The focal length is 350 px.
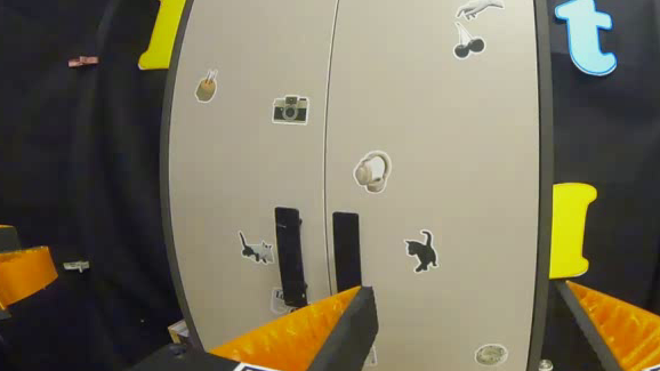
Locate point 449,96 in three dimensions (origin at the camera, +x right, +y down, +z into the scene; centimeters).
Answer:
(13.9, -12.0, 38.2)

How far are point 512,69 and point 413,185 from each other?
201 mm

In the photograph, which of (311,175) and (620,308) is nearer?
(620,308)

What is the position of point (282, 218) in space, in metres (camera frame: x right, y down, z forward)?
(-0.065, 0.049, 0.447)

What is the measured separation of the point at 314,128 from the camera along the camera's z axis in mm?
444

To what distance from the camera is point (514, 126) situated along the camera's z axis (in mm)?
357

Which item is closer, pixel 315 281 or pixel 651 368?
pixel 651 368

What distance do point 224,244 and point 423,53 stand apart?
42.6 cm

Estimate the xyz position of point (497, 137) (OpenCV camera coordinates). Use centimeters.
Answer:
(19.4, -6.3, 36.7)

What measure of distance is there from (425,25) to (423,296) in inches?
15.65

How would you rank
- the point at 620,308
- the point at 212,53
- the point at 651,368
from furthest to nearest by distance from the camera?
1. the point at 212,53
2. the point at 620,308
3. the point at 651,368

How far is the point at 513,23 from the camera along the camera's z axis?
33.4 cm

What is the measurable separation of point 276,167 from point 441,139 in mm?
222

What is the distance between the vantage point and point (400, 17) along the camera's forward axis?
0.388 metres

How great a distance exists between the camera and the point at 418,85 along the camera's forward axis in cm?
39.3

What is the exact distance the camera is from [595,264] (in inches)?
28.31

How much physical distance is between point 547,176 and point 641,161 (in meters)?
0.612

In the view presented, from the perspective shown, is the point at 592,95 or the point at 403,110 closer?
the point at 403,110

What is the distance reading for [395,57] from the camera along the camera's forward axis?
0.398m

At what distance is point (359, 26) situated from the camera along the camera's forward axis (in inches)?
16.06

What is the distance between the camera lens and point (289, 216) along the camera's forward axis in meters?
0.445

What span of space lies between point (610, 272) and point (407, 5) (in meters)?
0.931

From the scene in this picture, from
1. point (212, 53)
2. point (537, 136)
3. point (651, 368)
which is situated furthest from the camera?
point (212, 53)
